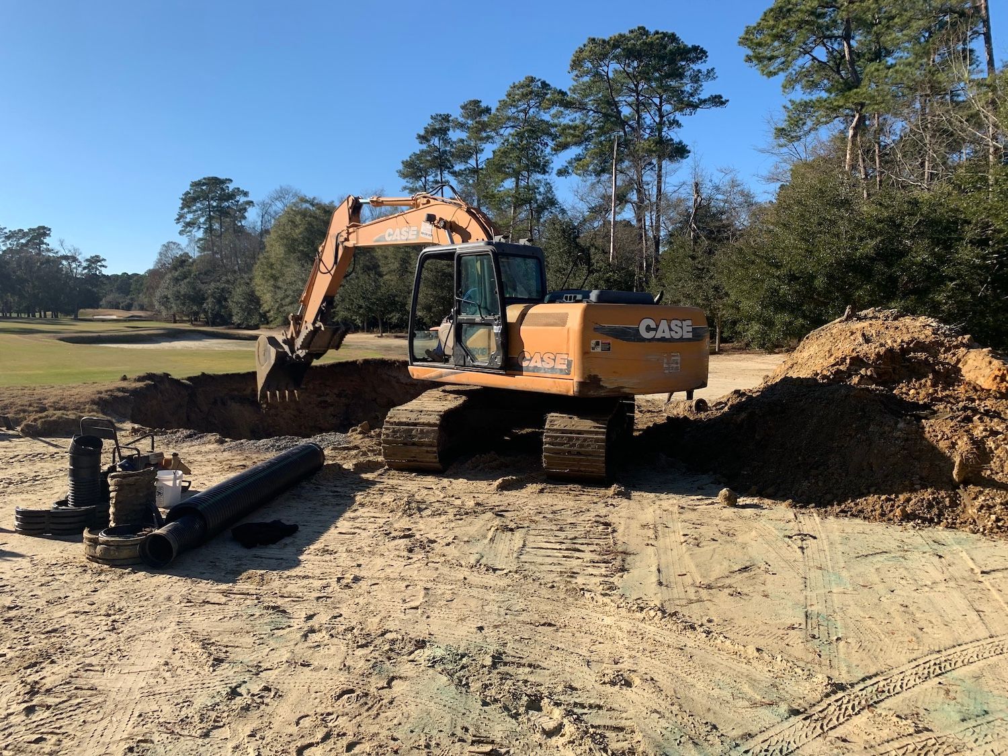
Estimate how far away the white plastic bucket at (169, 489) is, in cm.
623.0
